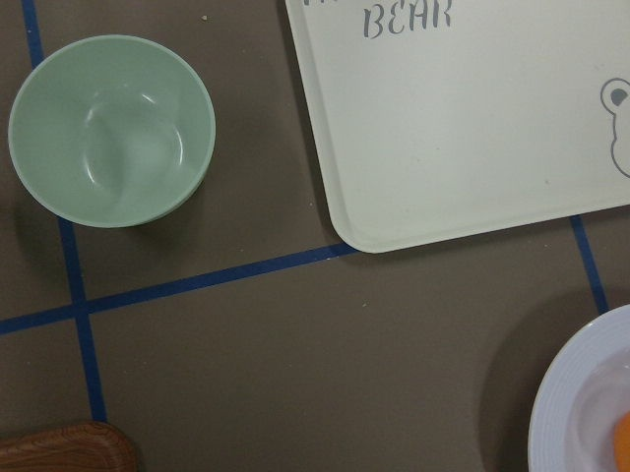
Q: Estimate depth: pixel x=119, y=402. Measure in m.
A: Roughly 0.335 metres
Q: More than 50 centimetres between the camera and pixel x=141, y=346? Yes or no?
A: No
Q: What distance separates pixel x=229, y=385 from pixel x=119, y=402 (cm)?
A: Roughly 8.1 centimetres
